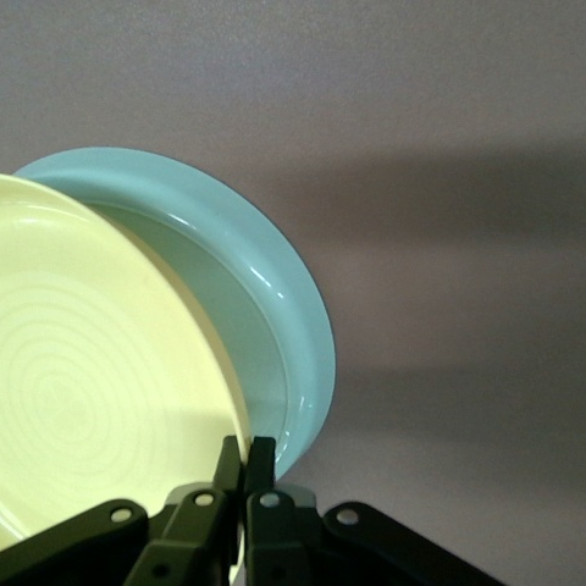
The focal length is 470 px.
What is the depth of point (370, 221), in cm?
18.0
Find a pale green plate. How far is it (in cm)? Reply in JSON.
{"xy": [270, 294], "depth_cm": 18.0}
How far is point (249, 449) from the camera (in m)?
0.15
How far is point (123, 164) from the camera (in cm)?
18.2
